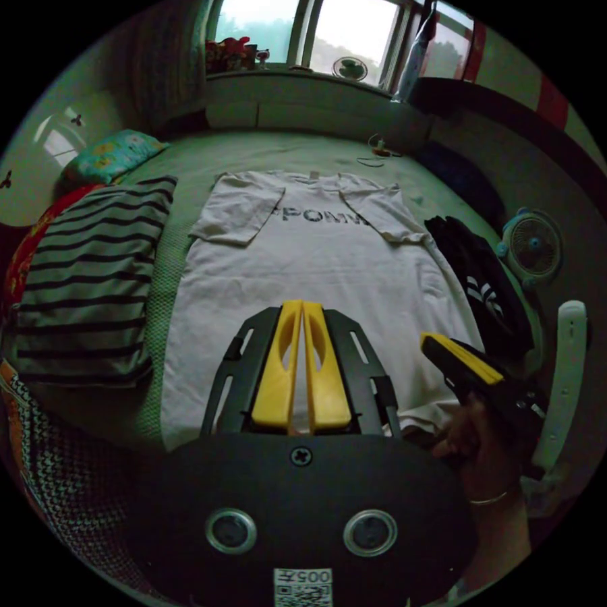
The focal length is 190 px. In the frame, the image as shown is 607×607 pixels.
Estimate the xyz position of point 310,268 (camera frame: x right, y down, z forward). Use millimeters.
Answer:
(15, -76, 411)

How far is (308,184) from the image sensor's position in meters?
0.596

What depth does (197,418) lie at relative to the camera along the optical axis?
0.248 meters

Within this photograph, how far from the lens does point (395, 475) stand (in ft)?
0.121

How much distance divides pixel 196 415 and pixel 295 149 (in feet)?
4.134

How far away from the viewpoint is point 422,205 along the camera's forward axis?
0.697 metres

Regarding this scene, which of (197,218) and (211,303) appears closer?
(211,303)

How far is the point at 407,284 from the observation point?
411 millimetres

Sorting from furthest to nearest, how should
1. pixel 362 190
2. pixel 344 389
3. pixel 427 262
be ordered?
pixel 362 190
pixel 427 262
pixel 344 389

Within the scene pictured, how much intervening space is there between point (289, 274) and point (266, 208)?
0.234 meters

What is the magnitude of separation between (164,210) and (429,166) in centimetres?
184.0

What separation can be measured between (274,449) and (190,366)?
0.313 m

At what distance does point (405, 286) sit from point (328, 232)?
235 mm

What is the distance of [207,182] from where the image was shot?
569 mm

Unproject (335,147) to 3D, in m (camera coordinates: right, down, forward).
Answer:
(0.211, -1.063, 1.036)

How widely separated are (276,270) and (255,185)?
36.4 centimetres

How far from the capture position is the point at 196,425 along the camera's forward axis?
241 mm

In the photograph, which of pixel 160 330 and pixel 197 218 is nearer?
pixel 160 330

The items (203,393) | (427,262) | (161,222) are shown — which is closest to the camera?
(203,393)

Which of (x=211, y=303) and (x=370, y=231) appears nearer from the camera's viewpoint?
(x=211, y=303)

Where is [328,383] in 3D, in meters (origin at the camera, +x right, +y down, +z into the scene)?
(0.010, 0.033, 0.073)

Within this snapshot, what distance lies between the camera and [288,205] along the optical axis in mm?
518

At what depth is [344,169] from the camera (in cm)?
79.3
